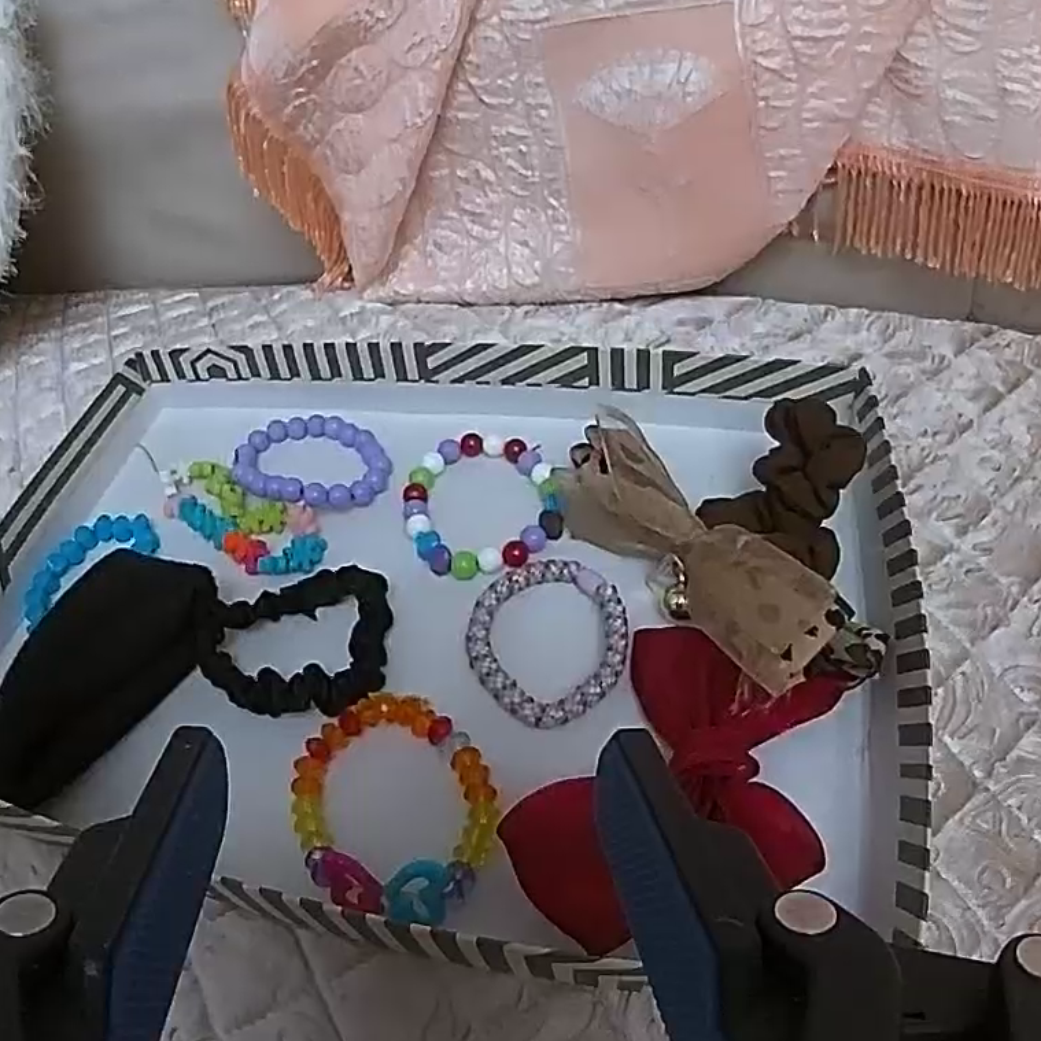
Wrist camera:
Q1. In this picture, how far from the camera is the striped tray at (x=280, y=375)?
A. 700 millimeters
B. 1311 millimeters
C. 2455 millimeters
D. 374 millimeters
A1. D

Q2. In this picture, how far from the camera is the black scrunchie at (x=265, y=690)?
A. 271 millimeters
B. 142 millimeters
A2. A

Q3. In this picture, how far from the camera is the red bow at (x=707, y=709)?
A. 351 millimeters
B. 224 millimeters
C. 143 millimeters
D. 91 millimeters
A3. B

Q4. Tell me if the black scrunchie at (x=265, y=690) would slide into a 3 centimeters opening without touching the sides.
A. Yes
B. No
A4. B

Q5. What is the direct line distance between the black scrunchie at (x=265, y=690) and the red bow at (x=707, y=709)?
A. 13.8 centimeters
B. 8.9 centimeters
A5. A

